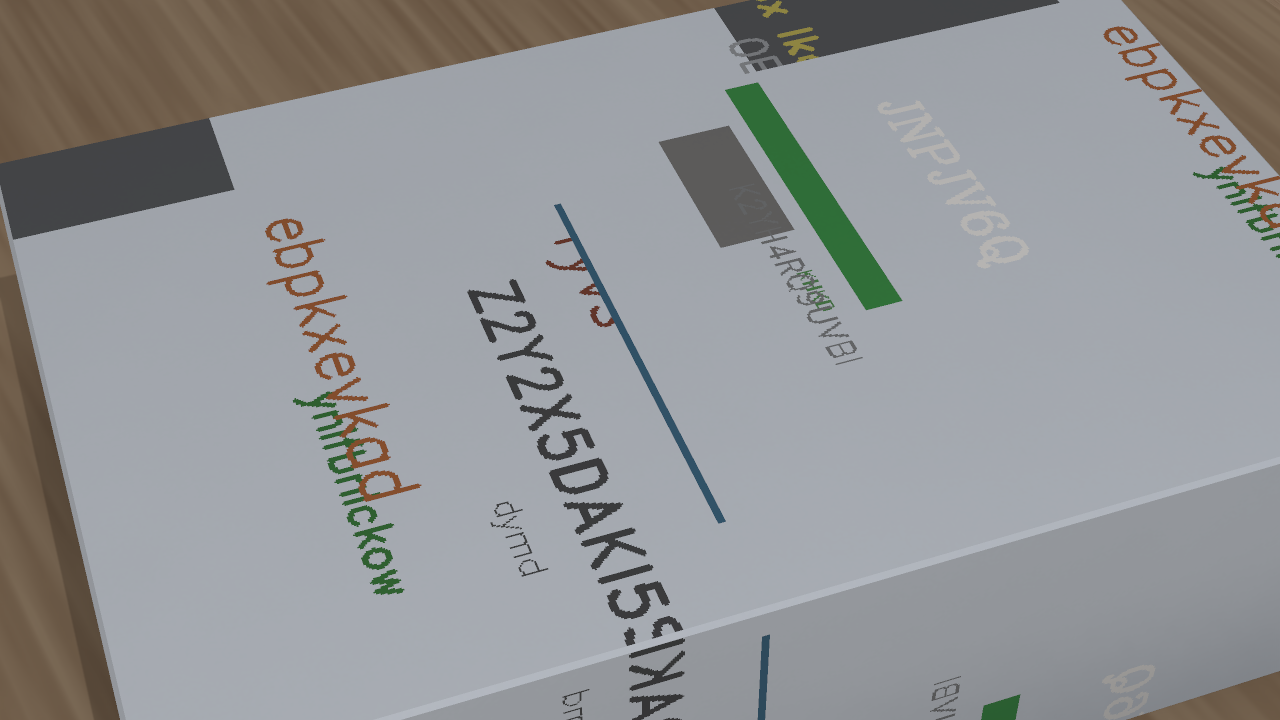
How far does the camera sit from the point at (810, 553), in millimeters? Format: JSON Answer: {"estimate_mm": 334}
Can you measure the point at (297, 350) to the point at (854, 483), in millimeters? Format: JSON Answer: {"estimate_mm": 97}
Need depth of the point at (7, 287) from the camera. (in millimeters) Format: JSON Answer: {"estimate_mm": 471}
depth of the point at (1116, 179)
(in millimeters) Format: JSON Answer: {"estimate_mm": 398}
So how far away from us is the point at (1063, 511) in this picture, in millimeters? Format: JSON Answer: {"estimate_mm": 340}
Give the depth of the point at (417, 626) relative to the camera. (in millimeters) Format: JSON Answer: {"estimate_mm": 325}
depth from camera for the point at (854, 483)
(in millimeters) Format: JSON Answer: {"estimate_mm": 345}
